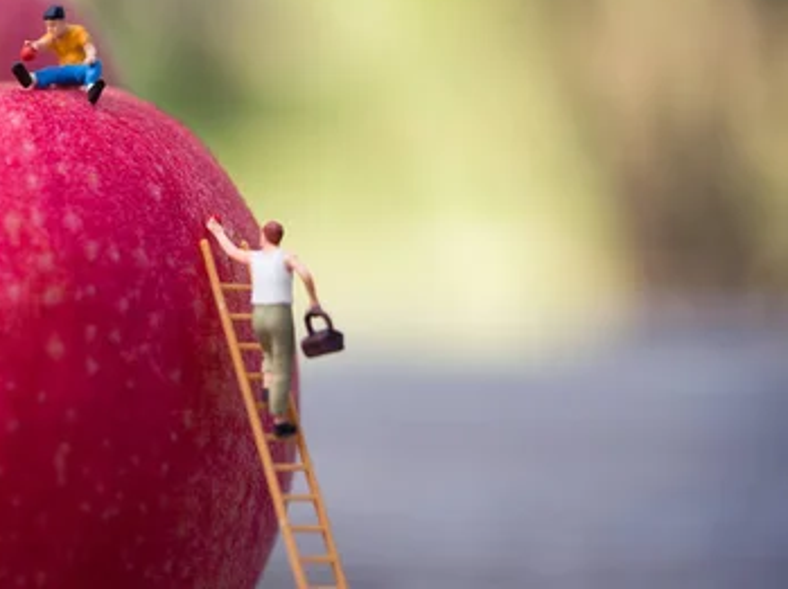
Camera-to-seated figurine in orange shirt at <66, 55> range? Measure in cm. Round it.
29
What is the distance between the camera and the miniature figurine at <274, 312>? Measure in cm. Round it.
27
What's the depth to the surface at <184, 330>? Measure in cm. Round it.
27
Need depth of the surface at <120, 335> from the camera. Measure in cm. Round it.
26
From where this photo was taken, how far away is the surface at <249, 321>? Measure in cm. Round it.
28
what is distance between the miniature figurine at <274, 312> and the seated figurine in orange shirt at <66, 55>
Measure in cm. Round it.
4
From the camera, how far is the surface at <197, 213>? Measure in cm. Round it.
28
